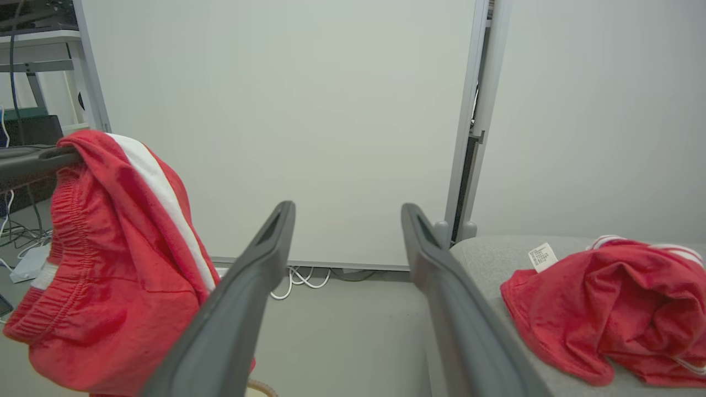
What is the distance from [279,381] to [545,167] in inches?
32.74

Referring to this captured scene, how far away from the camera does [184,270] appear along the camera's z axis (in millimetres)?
195

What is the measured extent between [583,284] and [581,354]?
63mm

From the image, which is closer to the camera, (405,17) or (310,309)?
(405,17)

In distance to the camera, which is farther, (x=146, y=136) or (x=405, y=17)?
(x=146, y=136)

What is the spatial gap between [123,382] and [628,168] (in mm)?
1029

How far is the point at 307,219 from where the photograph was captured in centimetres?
80.5

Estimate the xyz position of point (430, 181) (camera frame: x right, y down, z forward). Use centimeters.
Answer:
(21.9, -4.3, 73.4)

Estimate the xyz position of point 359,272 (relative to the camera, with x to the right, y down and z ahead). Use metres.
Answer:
(0.033, 0.257, 0.922)

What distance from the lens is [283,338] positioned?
2.258 ft

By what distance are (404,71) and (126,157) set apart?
1.968ft

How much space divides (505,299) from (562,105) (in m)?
0.567

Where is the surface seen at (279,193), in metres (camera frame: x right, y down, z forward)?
(-0.205, -0.012, 0.779)

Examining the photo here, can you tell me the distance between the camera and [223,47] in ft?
2.112

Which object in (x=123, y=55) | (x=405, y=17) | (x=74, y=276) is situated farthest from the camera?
(x=123, y=55)

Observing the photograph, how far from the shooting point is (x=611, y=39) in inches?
22.24

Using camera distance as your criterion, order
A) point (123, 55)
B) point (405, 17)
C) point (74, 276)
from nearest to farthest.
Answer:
point (74, 276)
point (405, 17)
point (123, 55)

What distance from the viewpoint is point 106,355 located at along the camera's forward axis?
164mm

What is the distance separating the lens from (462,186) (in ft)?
2.449

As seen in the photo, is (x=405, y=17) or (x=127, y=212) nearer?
(x=127, y=212)

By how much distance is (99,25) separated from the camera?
2.108 ft

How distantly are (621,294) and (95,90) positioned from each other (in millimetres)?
1114

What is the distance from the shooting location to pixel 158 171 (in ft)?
0.648
